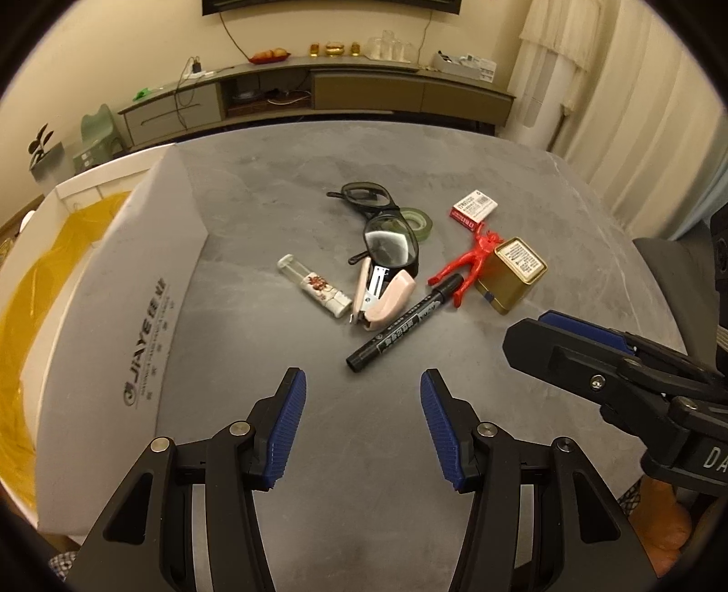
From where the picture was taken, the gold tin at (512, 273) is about 8.6 in away.
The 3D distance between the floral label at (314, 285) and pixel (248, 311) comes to 2.5 in.
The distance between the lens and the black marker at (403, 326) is 8.8 in.
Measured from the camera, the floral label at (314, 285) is 9.6 in away.
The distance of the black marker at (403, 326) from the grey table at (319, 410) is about 3.7 in.
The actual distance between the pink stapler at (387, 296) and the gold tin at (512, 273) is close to 4.5 in.
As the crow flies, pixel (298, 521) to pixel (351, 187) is 13.0 in.
